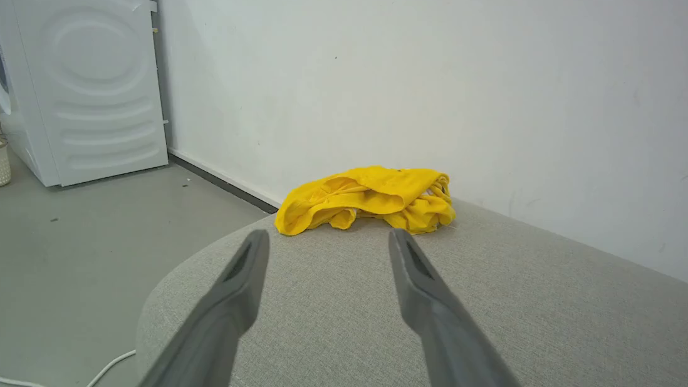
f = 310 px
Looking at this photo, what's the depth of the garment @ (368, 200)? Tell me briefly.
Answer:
Around 433 mm.
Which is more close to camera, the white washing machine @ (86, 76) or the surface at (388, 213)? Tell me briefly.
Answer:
the surface at (388, 213)
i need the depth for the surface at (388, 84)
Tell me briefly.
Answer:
It's 767 mm away.
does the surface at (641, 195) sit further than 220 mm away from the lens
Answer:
Yes
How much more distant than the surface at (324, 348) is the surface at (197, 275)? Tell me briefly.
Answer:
I'd say 85 mm.
